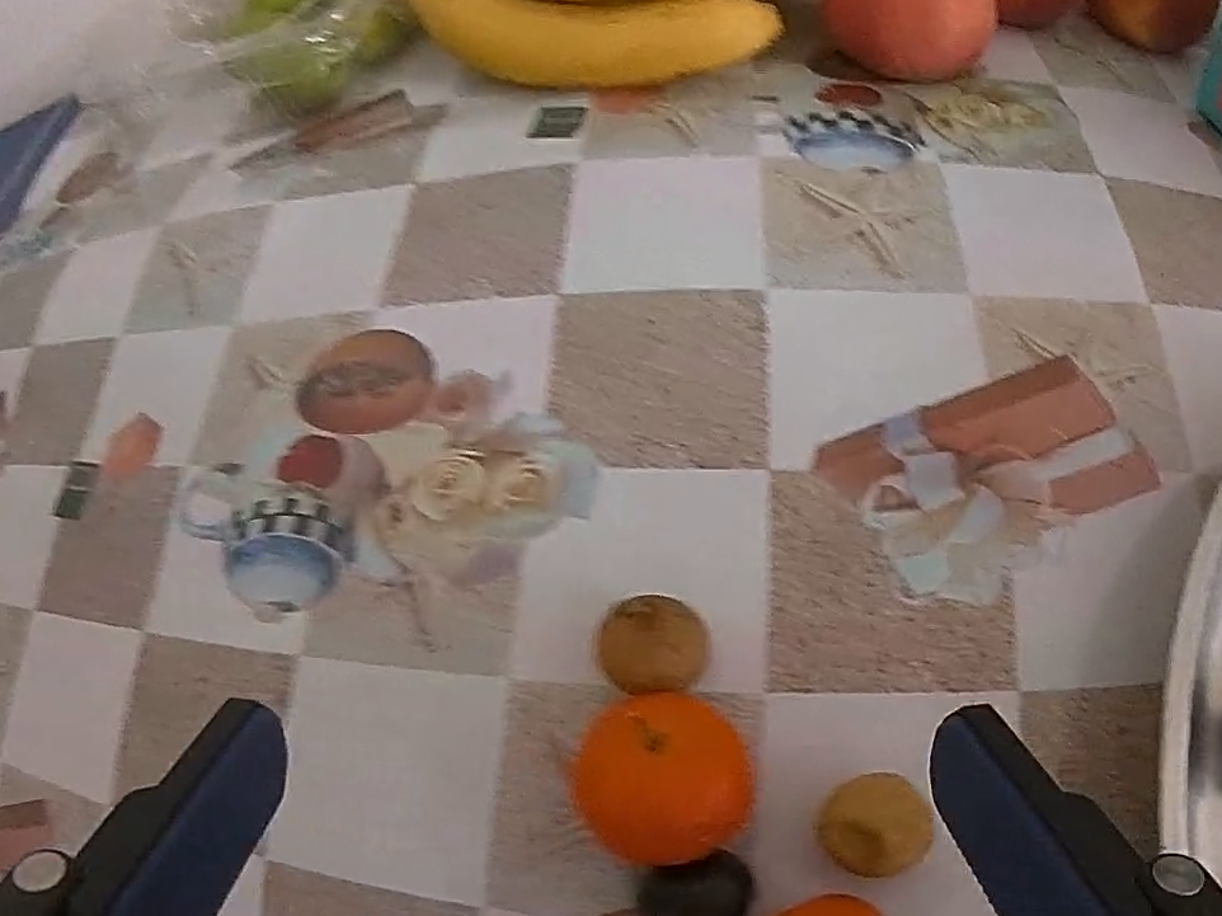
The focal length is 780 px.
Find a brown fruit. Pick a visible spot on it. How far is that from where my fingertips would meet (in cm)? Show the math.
Where the fingertips would meet: at (600, 680), depth ≈ 13.1 cm
Brown fruit: at (654, 639), depth ≈ 17.7 cm
Ahead = object depth - fingertip depth = 17.7 - 13.1 = 4.6 cm
Right of the fingertips ≈ 1.3 cm
Down from the fingertips ≈ 0.3 cm
Distance = sqrt(ahead^2 + right^2 + down^2) = sqrt(4.6^2 + 1.3^2 + 0.3^2) = 4.8 cm
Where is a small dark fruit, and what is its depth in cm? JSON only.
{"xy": [698, 903], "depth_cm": 15.3}
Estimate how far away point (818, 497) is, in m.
0.206
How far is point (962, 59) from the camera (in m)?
0.250
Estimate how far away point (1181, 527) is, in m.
0.179
